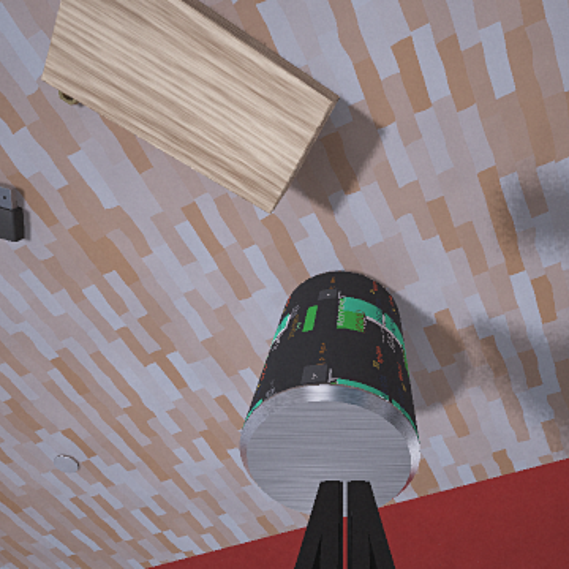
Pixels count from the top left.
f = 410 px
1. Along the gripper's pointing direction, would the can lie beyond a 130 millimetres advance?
no
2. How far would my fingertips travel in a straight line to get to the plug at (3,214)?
252 millimetres
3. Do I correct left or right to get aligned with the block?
left
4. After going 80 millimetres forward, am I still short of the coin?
yes
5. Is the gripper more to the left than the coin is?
no
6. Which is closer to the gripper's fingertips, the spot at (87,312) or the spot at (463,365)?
the spot at (463,365)
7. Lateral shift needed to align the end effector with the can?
left 4 millimetres
